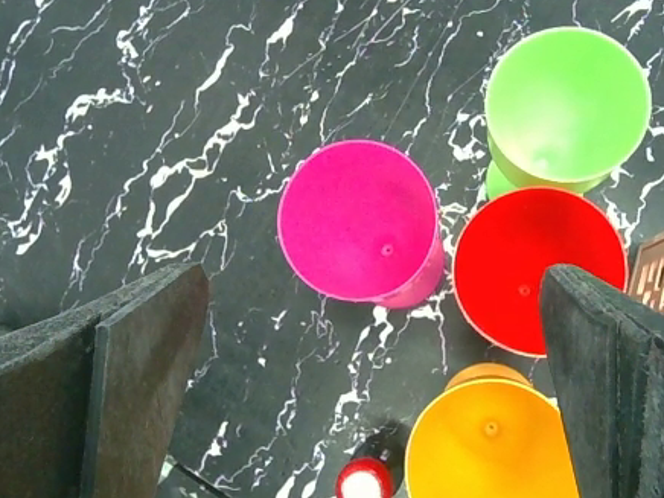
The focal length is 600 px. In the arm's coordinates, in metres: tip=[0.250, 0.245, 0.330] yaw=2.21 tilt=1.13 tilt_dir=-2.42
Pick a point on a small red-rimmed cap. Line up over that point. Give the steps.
Small red-rimmed cap: pixel (363, 491)
Where the gripper would land: (450, 330)
Gap right in the picture ≈ -0.050 m
Gap up in the picture ≈ -0.097 m
Picture right, in the arm's axes = (cos(yaw), sin(yaw)) = (cos(2.21), sin(2.21)) = (-0.597, 0.803)
Picture up, in the arm's axes = (-sin(yaw), cos(yaw)) = (-0.803, -0.597)
Move = gap right × picture right + gap up × picture up = -0.050 × (-0.597, 0.803) + (-0.097) × (-0.803, -0.597) = (0.108, 0.018) m
New position = tip + move = (0.250, 0.245) + (0.108, 0.018) = (0.358, 0.263) m
Distance to move = √(0.108² + 0.018²) = 0.109 m
Lined up before the move (within 0.02 m)? 0.109 ≥ 0.02, so no
